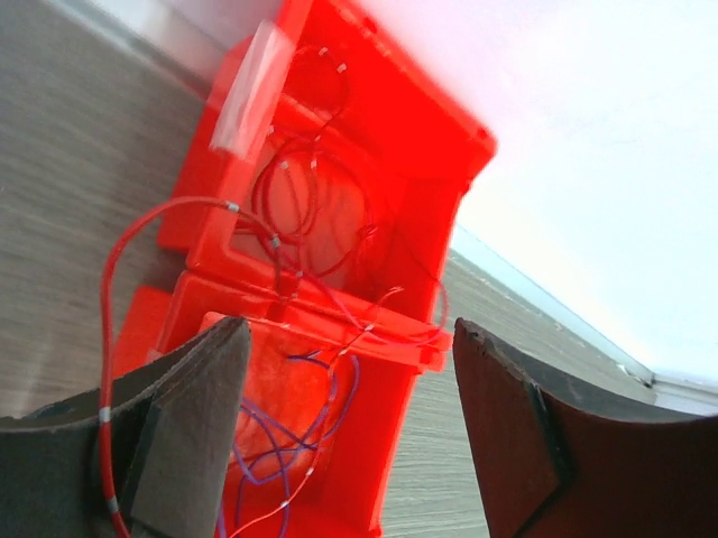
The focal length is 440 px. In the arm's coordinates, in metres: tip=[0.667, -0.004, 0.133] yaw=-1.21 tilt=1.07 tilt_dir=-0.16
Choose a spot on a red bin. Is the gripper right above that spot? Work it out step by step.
Red bin: at (449, 146)
Going straight down, the gripper lands at: (308, 319)
Error right in the picture ≈ 0.105 m
Error up in the picture ≈ 0.086 m
Picture right, in the arm's axes = (cos(yaw), sin(yaw)) = (cos(-1.21), sin(-1.21)) = (0.353, -0.936)
Picture up, in the arm's axes = (-sin(yaw), cos(yaw)) = (0.936, 0.353)
Move = error right × picture right + error up × picture up = 0.105 × (0.353, -0.936) + 0.086 × (0.936, 0.353) = (0.118, -0.068) m
Target = tip + move = (0.667, -0.004) + (0.118, -0.068) = (0.785, -0.072) m
Length of the move = √(0.118² + (-0.068)²) = 0.136 m
Lined up (within 0.02 m)? 0.136 ≥ 0.02, so no
